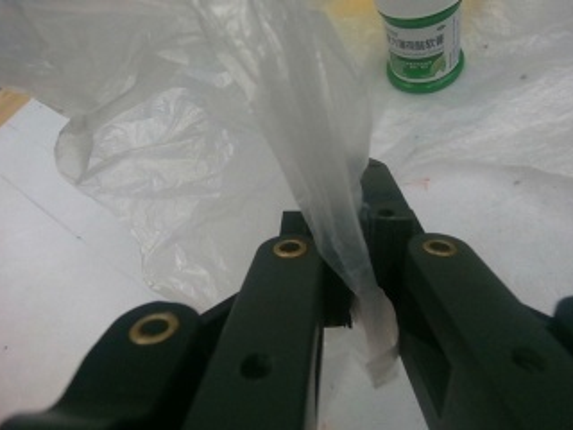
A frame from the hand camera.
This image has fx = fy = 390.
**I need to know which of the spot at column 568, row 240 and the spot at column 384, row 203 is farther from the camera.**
spot at column 568, row 240

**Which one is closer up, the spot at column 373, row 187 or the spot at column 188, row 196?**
spot at column 373, row 187

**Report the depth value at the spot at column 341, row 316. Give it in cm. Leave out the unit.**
8.8

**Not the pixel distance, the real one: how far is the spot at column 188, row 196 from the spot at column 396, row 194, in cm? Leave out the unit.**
12.9

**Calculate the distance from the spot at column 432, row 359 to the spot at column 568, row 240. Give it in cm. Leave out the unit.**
9.9

